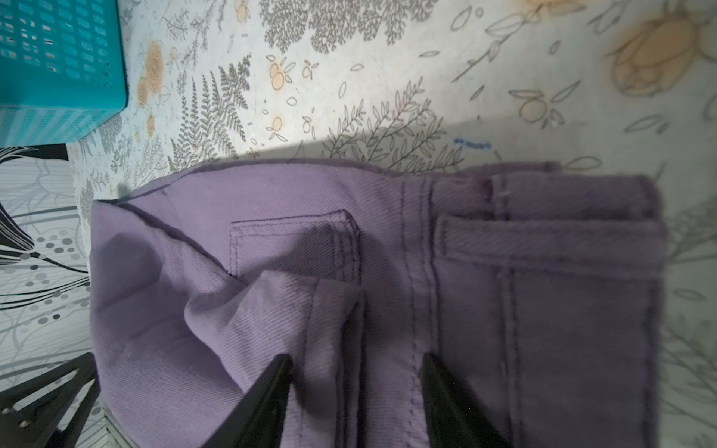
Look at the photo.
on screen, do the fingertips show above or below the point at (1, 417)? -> Above
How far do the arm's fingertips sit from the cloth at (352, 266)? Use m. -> 0.040 meters
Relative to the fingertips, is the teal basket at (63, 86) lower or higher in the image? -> Higher
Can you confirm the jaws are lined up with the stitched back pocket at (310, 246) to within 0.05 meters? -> Yes
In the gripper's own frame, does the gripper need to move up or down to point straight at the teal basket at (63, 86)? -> Up
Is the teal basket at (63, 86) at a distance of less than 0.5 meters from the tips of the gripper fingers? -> Yes
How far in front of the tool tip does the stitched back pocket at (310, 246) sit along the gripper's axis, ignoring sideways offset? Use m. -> 0.054 meters
